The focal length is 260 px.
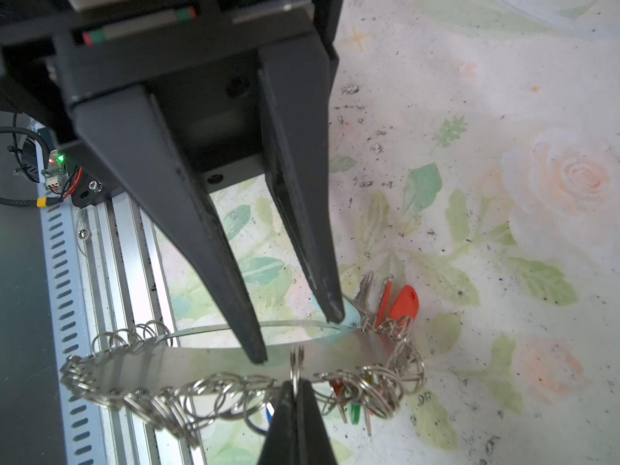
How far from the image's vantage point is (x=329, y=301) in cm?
8.4

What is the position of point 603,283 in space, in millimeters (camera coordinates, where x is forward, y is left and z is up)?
(215, -228, -37)

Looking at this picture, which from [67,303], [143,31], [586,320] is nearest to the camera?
[143,31]

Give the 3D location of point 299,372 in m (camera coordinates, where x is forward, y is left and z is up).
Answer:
(0.097, 0.004, -0.050)

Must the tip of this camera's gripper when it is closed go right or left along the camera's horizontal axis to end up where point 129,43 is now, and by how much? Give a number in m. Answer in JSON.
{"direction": "left", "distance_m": 0.043}

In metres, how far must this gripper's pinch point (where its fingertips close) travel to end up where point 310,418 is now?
0.024

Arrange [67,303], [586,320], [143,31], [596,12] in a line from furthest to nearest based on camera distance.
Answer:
1. [596,12]
2. [67,303]
3. [586,320]
4. [143,31]

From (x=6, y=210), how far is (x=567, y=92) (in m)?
0.607

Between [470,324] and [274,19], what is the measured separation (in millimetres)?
234

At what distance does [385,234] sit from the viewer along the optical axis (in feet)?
0.791

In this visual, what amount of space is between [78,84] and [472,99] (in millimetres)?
305

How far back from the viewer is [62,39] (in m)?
0.068

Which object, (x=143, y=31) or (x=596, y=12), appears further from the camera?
(x=596, y=12)

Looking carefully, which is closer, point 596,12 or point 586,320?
point 586,320

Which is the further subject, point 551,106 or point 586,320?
point 551,106

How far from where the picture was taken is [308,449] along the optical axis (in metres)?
0.060

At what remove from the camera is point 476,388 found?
204 mm

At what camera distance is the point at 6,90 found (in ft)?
0.220

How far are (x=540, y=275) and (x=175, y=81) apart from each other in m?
0.278

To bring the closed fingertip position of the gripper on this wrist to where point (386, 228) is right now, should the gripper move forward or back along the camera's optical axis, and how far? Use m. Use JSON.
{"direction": "forward", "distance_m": 0.151}

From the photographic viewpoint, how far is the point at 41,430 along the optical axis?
8.86 inches

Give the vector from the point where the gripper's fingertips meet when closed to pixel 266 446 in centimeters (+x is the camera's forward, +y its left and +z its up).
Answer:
(-3.1, 0.4, 0.6)

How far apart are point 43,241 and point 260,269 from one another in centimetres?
25.7

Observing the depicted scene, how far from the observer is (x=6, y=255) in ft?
0.912

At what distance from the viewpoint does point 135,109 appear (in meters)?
0.068

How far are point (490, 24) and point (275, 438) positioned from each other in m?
0.381

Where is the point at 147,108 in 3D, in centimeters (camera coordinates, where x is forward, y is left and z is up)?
(6.9, 4.4, 3.1)
